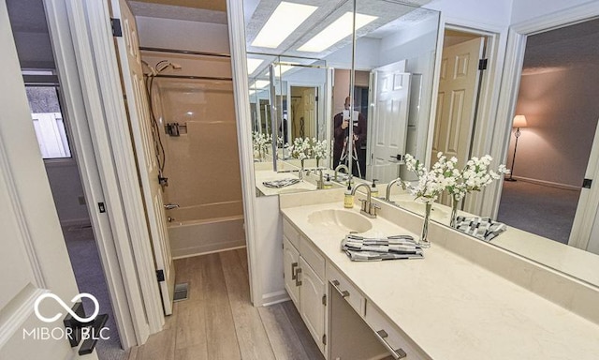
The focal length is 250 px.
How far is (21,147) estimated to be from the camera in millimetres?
498

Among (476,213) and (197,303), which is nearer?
(476,213)

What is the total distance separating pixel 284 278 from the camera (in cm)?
202

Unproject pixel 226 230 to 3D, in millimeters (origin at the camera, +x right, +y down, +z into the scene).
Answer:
(-854, 582, 2930)

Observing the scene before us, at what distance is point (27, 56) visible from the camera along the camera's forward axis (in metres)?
2.85

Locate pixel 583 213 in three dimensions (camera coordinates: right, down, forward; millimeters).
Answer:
(944, 110, 838)

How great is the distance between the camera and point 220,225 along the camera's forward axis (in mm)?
2900

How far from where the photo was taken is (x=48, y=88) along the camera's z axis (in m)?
3.21

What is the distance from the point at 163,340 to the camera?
1708 millimetres

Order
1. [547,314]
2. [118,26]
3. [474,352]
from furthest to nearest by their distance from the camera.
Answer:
[118,26] → [547,314] → [474,352]

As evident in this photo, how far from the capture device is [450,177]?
1.19m

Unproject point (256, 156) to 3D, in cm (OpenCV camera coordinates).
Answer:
(-31, -17, 182)

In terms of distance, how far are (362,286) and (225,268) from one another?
1.94 m

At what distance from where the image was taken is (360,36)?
5.97ft

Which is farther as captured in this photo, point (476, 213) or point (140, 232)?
point (140, 232)

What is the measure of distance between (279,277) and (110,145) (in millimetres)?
1454

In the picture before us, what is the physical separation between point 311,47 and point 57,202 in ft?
12.8

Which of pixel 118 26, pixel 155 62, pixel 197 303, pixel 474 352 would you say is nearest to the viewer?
pixel 474 352

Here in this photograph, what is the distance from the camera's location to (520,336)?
738 millimetres

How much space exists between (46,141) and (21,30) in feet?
4.36

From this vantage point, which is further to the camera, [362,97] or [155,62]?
[155,62]

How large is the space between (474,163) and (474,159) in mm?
19

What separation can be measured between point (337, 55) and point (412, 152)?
99 centimetres
